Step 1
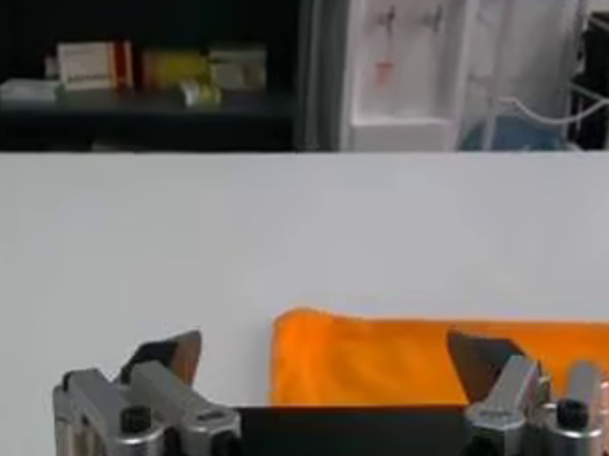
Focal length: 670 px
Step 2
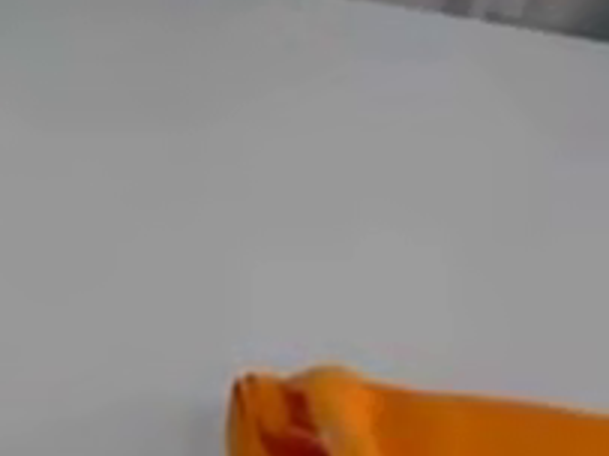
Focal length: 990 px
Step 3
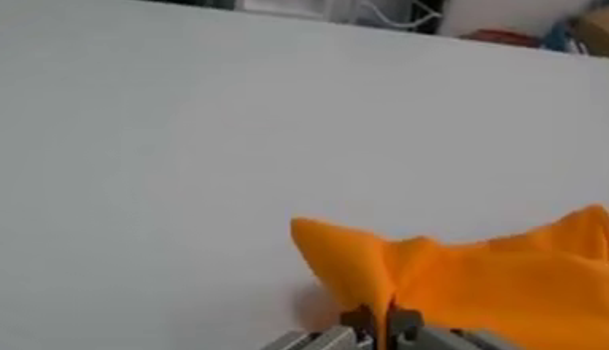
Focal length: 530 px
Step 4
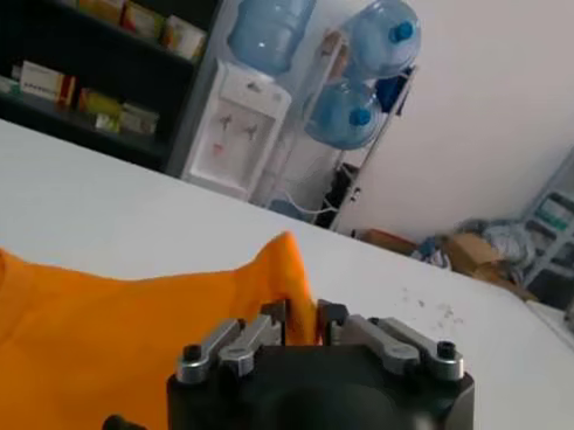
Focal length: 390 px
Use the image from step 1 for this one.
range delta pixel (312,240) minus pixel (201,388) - 11.6 centimeters
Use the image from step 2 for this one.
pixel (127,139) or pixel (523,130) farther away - pixel (523,130)
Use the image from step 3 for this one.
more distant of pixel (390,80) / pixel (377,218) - pixel (390,80)
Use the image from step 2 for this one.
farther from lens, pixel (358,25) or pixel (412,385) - pixel (358,25)
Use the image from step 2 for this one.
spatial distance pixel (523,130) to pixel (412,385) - 24.0 centimeters
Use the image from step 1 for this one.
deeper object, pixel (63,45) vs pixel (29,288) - pixel (63,45)
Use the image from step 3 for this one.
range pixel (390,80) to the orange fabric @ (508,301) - 29.6 centimeters
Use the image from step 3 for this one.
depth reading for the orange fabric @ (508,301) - 28.1 centimeters
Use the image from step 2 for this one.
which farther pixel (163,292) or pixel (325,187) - pixel (325,187)
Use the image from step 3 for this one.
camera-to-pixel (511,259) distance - 29.1 centimeters
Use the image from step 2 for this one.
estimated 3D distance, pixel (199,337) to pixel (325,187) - 12.7 centimeters
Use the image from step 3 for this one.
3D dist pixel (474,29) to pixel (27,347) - 226.5 centimeters
